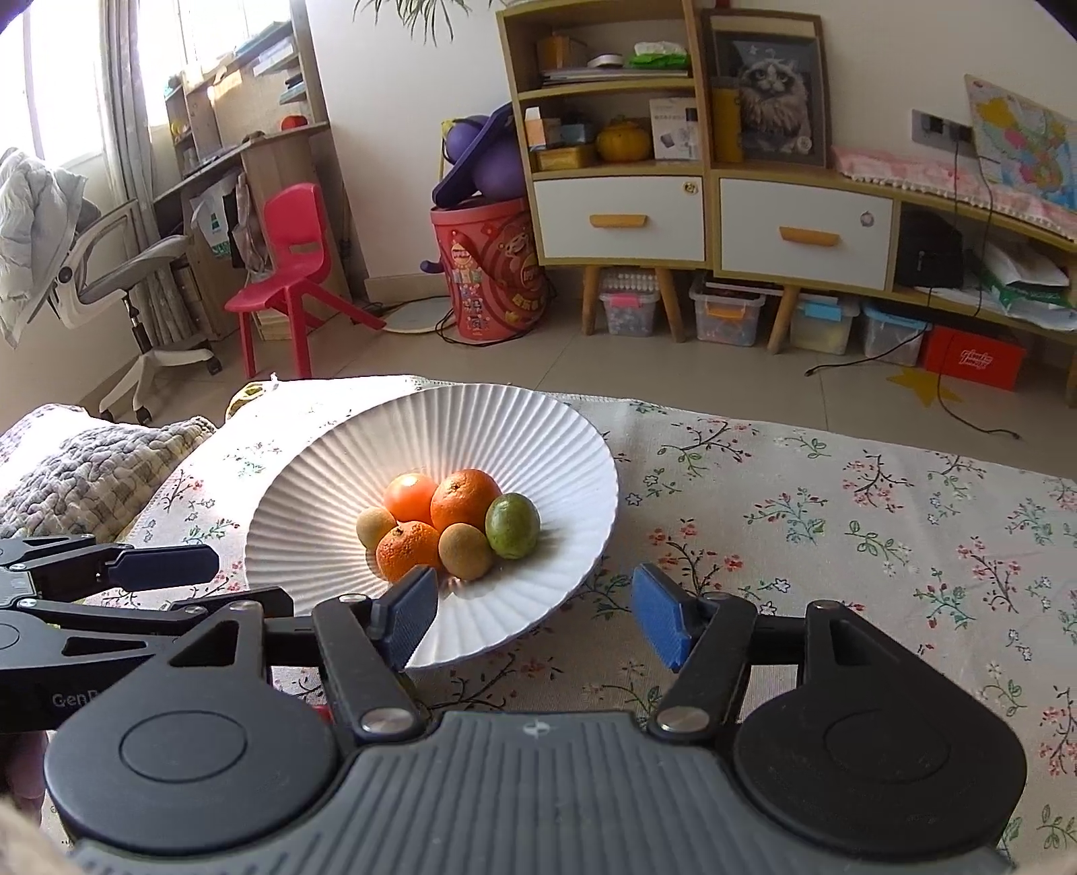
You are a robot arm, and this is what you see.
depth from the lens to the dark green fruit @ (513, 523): 9.3 in
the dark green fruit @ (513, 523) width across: 1.0 in
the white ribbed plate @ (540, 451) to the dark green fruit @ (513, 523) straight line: 2.9 in
